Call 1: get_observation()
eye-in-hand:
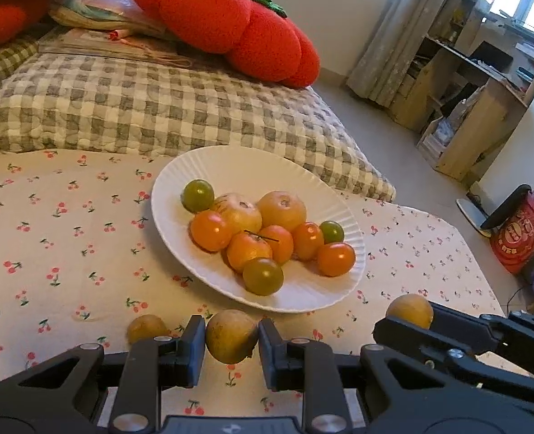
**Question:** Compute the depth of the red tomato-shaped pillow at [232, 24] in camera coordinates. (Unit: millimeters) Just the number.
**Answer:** 420

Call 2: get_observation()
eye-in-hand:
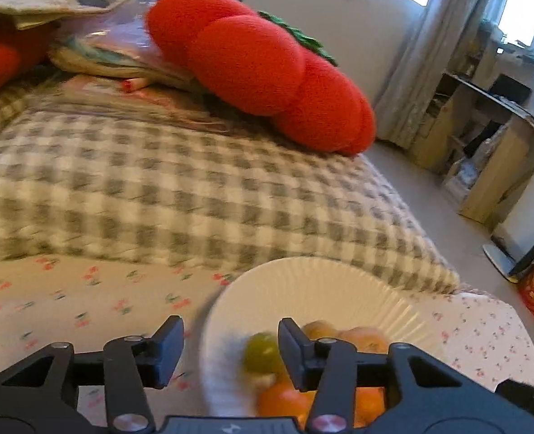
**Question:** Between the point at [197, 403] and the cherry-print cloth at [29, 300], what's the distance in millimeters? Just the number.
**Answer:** 151

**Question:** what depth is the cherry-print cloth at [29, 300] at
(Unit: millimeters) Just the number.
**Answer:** 205

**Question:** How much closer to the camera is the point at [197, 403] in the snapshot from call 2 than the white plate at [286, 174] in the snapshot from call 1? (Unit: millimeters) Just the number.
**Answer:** 193

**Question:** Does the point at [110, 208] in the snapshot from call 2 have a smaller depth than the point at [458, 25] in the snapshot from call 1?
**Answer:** Yes

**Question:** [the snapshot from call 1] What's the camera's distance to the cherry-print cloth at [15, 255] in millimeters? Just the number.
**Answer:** 230

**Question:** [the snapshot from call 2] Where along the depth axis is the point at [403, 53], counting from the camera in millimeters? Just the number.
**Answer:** 2080

